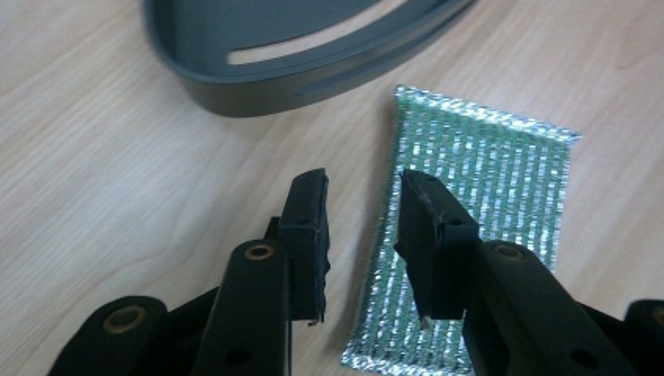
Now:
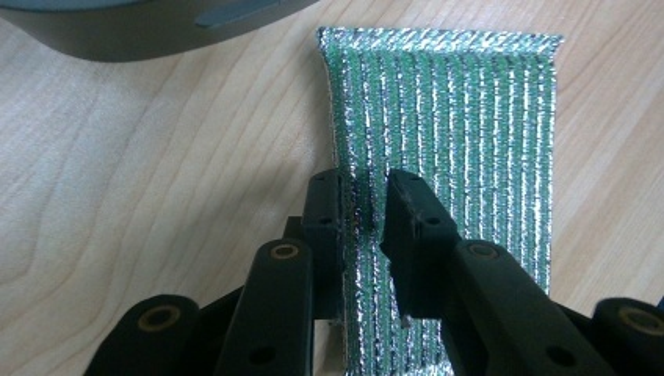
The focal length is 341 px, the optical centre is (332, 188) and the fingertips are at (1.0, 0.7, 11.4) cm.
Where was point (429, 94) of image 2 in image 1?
[464, 145]
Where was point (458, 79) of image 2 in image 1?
[488, 140]
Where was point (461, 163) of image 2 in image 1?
[479, 200]
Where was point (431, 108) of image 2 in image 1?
[463, 154]
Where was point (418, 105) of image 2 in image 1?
[454, 149]
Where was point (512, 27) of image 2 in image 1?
[536, 116]
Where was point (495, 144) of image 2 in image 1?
[510, 195]
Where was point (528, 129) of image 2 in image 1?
[540, 191]
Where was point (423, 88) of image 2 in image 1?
[460, 140]
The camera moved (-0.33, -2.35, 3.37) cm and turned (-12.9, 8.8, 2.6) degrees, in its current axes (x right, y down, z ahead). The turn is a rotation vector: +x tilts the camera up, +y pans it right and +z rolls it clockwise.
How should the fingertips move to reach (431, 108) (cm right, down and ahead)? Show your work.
Same point in image 1: (463, 154)
Lens distortion: small
Without the rotation = (463, 154) rotated by (12.9, -8.8, -2.6) degrees = (407, 72)
Shift in y = 72 - 108 = -36 px
Pixels from centre = 72 - 188 = -116 px
Depth = (focal length · move down - pixels from centre · move ahead) / shift = (341 · (-2.35) - (-116) · 3.37) / (-36) = (-801.35 - (-390.92)) / (-36) = -410.43 / (-36) = 11.4 cm
Right of the camera = (x - centre x) · depth / focal length = (431 - 332) · 11.4 / 341 = 3.3 cm
Down from the camera = (y - centre y) · depth / focal length = (108 - 188) · 11.4 / 341 = -2.7 cm
Offset = (right, down, depth) - fingertips = (3.3, -2.7, 11.4) - (1.0, 0.7, 11.4) = (2.3, -3.4, 0.0) cm
If I closed now, would that point be between the fingertips? no
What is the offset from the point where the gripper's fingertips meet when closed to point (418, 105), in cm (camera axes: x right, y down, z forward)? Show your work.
Same point in image 1: (454, 149)
Lens distortion: small
Without the rotation = (454, 149) rotated by (12.9, -8.8, -2.6) degrees = (399, 67)
Shift in y = 67 - 105 = -38 px
Pixels from centre = 67 - 188 = -121 px
Depth = (focal length · move down - pixels from centre · move ahead) / shift = (341 · (-2.35) - (-121) · 3.37) / (-38) = (-801.35 - (-407.77)) / (-38) = -393.58 / (-38) = 10.4 cm
Right of the camera = (x - centre x) · depth / focal length = (418 - 332) · 10.4 / 341 = 2.6 cm
Down from the camera = (y - centre y) · depth / focal length = (105 - 188) · 10.4 / 341 = -2.5 cm
Offset = (right, down, depth) - fingertips = (2.6, -2.5, 10.4) - (1.0, 0.7, 11.4) = (1.6, -3.2, -1.0) cm
If I closed now, would that point be between the fingertips? no
